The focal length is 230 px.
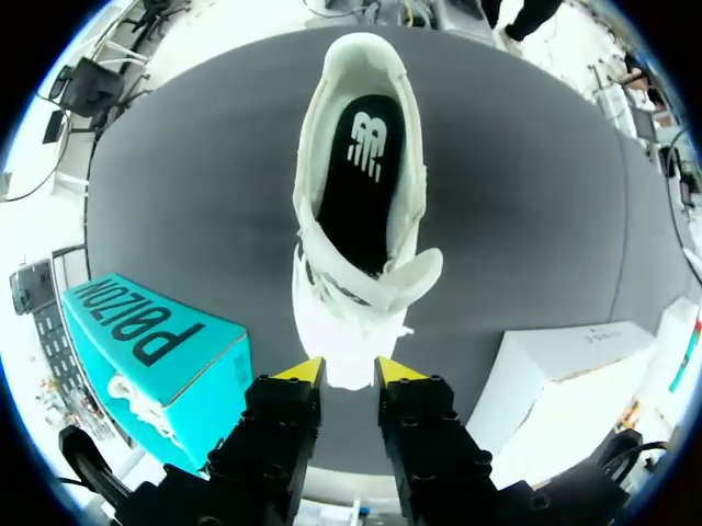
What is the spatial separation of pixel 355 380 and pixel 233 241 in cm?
20.2

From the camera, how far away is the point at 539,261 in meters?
0.203

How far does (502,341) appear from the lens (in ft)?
0.739

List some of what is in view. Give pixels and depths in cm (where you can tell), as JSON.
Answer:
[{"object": "table", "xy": [527, 220], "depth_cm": 19.7}, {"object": "white sneaker", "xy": [339, 328]}]

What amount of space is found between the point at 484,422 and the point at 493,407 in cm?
2.9

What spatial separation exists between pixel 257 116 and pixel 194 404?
309mm

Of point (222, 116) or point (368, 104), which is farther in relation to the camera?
point (222, 116)

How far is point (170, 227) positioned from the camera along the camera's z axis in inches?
9.89

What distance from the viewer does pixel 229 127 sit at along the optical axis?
213mm

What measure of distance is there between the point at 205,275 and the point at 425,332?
27.6cm

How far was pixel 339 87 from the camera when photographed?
0.128m

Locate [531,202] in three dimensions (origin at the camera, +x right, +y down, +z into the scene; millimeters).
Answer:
(197, -75, 192)

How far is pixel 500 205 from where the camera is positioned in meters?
0.199

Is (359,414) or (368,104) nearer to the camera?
(368,104)

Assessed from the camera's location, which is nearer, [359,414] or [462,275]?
[462,275]

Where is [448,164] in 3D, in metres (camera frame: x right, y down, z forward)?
(0.094, -0.103, 0.198)

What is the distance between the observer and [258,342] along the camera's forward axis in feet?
0.871

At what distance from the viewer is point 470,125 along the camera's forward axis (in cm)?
18.5
